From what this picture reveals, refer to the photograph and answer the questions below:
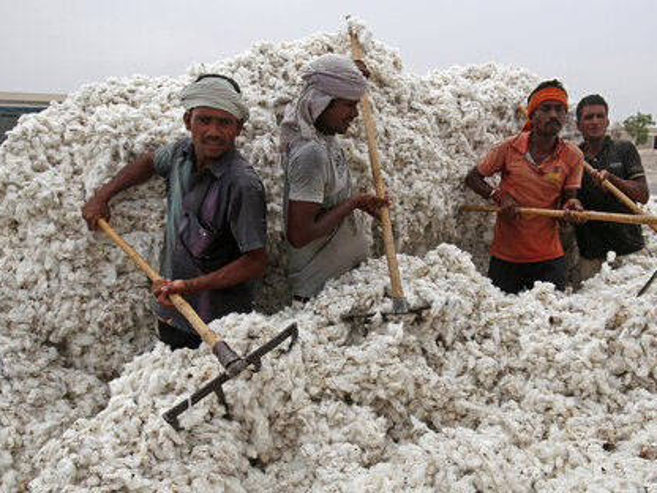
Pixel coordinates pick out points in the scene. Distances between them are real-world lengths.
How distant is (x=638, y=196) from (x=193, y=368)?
8.69 ft

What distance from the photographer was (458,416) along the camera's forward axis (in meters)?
2.02

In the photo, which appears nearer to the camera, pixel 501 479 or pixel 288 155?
pixel 501 479

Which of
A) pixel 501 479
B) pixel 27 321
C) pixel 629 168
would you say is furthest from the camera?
pixel 629 168

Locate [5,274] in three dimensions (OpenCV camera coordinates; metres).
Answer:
(-1.47, 0.13, 2.55)

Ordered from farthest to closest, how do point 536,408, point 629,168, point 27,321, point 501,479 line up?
point 629,168, point 27,321, point 536,408, point 501,479

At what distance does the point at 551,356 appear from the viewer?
2.12 meters

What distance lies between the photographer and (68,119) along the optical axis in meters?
2.68

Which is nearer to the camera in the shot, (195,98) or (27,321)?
(195,98)

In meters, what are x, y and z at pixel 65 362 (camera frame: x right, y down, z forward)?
(-1.21, 0.54, 2.56)

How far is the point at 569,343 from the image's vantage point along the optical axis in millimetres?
2155

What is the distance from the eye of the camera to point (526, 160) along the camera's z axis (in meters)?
2.89

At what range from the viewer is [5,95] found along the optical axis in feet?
75.2

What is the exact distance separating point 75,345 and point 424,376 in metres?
1.60

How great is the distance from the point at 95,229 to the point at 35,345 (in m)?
0.58

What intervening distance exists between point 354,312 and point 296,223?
0.43 meters

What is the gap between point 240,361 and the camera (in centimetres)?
168

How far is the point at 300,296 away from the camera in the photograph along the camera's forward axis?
237cm

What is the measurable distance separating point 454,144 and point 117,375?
92.9 inches

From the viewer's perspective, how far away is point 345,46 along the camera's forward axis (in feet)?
10.1

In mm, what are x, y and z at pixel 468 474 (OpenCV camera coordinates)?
(471, 766, 1728)

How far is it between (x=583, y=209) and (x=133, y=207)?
95.6 inches

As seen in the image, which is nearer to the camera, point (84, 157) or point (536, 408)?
point (536, 408)
